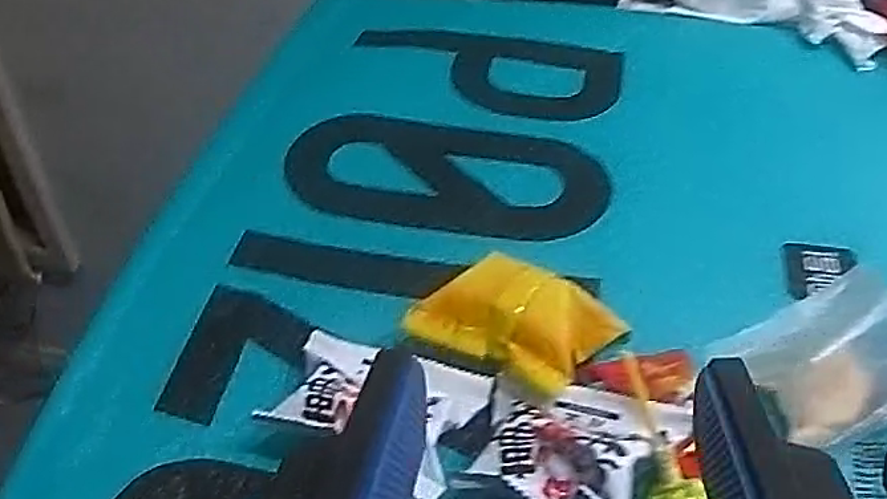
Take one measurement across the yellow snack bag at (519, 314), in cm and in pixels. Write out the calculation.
True size ≈ 4.2 cm
Edges: (497, 364), (541, 269)
Size in pixels = √((541 - 497)² + (364 - 269)²) = 105 px
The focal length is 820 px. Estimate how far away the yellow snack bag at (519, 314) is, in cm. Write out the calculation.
Distance = focal length × true size / size in pixels = 820 × 4.2 / 105 = 32.8 cm
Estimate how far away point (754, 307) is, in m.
0.36
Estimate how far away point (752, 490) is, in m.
0.09
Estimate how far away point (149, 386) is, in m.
0.30
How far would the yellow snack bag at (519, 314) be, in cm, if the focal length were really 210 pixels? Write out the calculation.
Distance = focal length × true size / size in pixels = 210 × 4.2 / 105 = 8.4 cm
